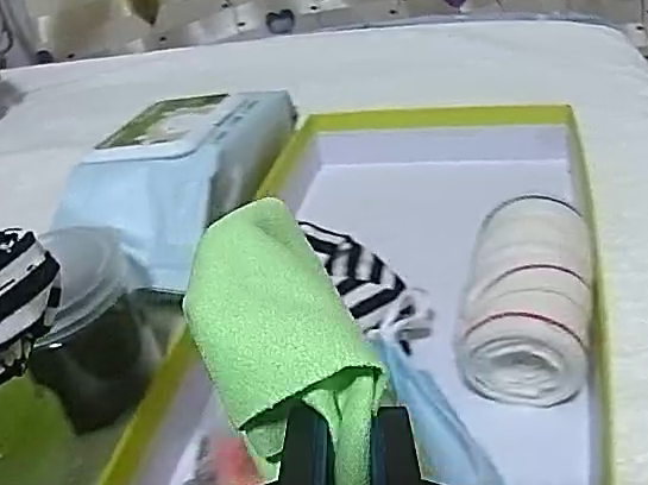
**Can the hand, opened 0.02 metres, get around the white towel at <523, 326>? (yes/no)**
No.

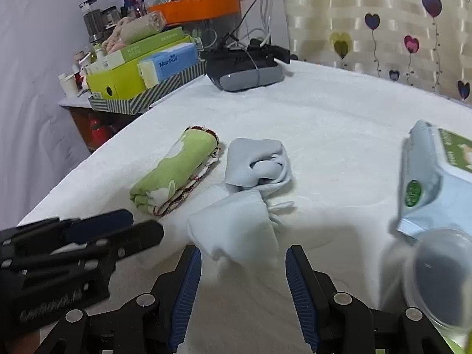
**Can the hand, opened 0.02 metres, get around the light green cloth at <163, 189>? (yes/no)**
No.

